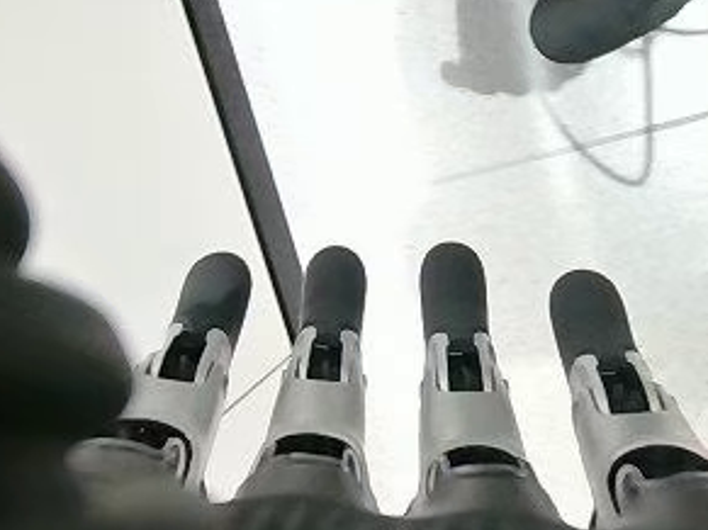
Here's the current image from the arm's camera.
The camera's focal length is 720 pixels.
Question: Of the spot at column 212, row 168 and the spot at column 672, row 431, which one is farther from the camera?
Answer: the spot at column 212, row 168

Question: What is the distance between the camera and the spot at column 628, row 47?
Answer: 22.2 inches

Question: Tell me how far it is between the spot at column 232, row 3 and the spot at column 672, row 431.
Answer: 23.7 inches

Question: Calculate the distance from the spot at column 628, row 47 to the spot at column 431, row 18.
Answer: 6.0 inches

Question: How far are the spot at column 220, row 207 and the spot at column 212, row 168 from each other?
Answer: 1.2 inches

Question: closer to camera: the spot at column 431, row 18 or the spot at column 79, row 64?
Answer: the spot at column 79, row 64

Question: Please verify whether the lens is less than 30 inches from the spot at column 220, row 207. (Y/N)
Answer: Y

